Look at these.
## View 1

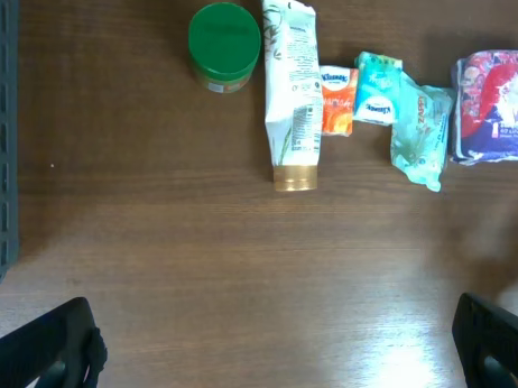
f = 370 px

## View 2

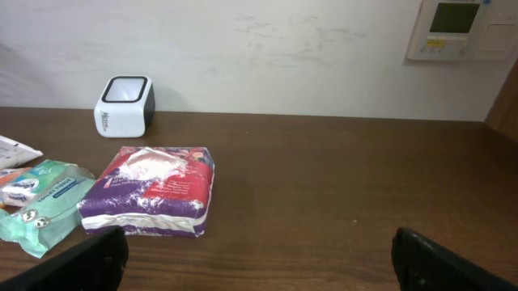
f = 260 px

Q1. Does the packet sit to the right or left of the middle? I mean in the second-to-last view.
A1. right

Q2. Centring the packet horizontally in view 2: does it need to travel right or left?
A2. right

